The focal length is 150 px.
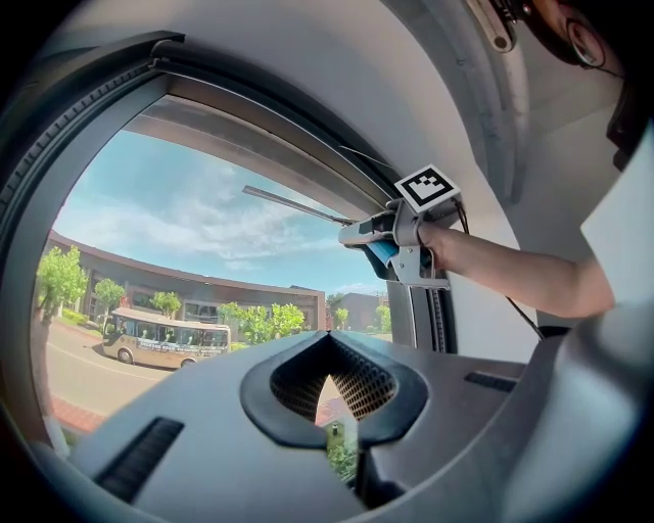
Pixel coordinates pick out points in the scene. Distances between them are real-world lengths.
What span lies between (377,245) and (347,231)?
0.189 ft

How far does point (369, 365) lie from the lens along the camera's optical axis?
66 mm

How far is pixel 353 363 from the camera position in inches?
3.05

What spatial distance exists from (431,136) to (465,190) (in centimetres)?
23.9

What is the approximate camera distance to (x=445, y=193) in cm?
15.6

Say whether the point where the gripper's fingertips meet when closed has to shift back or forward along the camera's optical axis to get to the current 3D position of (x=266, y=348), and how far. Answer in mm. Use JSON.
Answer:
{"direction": "back", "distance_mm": 36}

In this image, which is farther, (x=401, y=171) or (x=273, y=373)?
(x=401, y=171)

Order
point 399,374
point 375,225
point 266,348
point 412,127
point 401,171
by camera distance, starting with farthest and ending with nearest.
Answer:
1. point 401,171
2. point 412,127
3. point 375,225
4. point 266,348
5. point 399,374

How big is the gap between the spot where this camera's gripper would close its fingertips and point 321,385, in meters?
0.043

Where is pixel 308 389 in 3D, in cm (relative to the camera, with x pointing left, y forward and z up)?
(1.2, 7.7, -8.1)

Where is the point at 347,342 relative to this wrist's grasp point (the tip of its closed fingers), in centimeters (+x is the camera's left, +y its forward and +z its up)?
(-0.4, -2.4, 0.3)

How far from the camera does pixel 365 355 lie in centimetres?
7.0

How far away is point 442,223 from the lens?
0.197 metres

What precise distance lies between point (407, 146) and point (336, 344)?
21.10 inches

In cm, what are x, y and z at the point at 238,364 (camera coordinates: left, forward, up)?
(4.1, 5.8, -4.9)

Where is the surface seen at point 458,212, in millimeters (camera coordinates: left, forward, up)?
(-187, 177, 66)

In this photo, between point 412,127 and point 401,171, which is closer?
point 412,127

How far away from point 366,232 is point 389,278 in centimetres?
9.2

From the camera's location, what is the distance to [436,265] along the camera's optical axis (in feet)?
0.581

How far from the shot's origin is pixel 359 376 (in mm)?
73

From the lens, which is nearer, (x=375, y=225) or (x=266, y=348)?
(x=266, y=348)

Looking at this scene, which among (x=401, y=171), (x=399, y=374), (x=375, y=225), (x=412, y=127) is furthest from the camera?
(x=401, y=171)

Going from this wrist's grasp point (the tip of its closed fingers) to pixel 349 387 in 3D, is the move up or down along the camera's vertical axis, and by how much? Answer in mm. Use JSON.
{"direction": "down", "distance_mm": 29}

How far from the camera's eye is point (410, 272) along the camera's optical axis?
0.183 m

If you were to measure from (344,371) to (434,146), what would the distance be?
0.592 meters

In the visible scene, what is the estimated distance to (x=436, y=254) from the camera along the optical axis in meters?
0.174

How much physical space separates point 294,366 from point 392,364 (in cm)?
4.8
